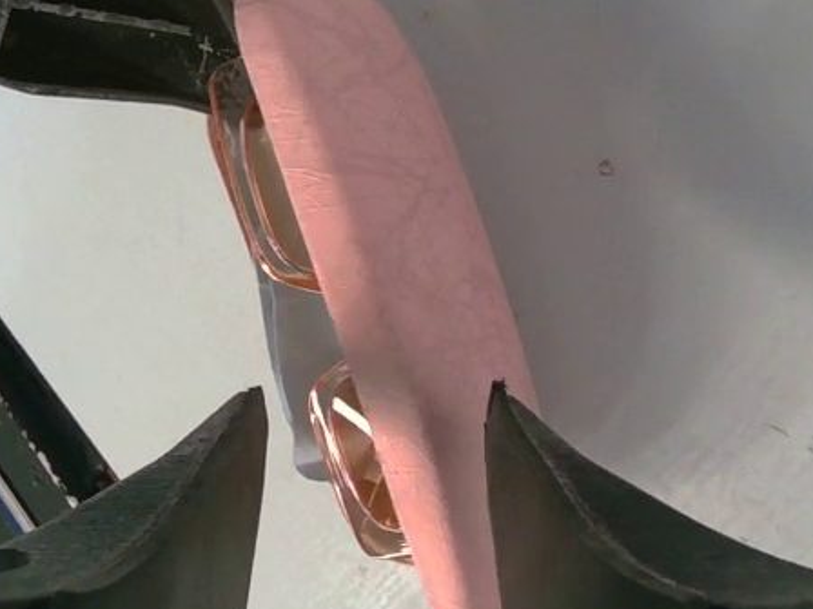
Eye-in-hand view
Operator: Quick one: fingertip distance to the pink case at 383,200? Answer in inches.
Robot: approx 1.6 inches
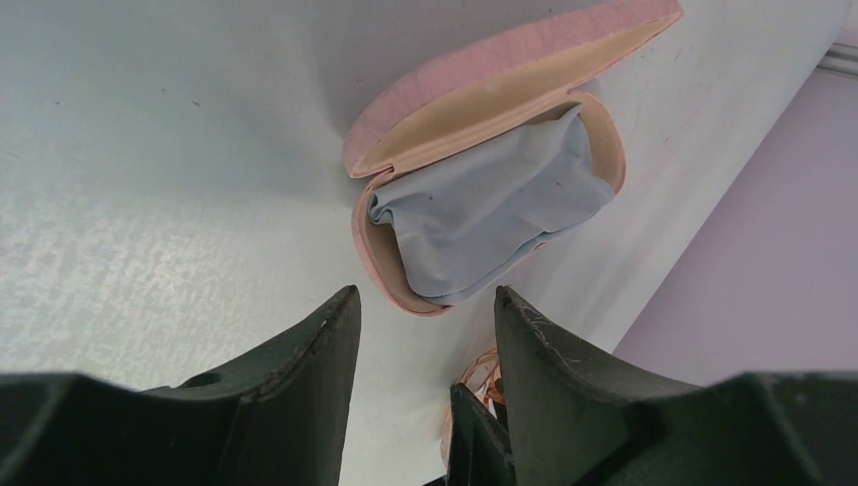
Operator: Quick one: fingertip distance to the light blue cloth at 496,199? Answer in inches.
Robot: approx 2.8 inches
